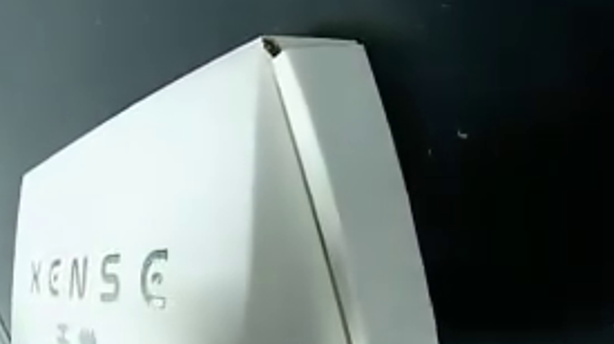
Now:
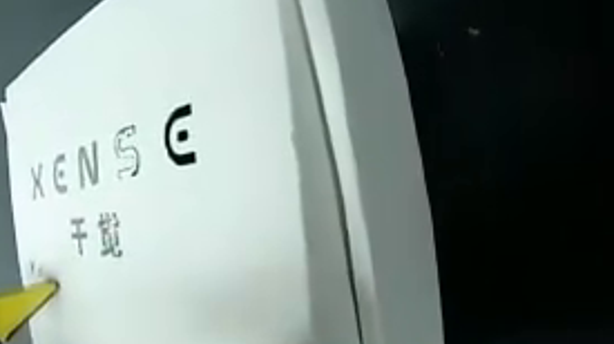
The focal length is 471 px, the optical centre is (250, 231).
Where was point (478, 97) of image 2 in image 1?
[470, 195]
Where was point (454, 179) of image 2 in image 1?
[448, 266]
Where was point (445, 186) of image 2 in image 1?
[440, 271]
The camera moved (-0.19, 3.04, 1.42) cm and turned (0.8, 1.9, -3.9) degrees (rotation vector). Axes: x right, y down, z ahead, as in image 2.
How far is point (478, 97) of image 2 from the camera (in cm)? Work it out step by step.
Same point in image 1: (470, 195)
Lens distortion: too large to triangulate
Depth ~ 10.8 cm
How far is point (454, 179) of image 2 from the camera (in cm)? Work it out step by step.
Same point in image 1: (448, 266)
Lens distortion: too large to triangulate
Depth ~ 12.0 cm
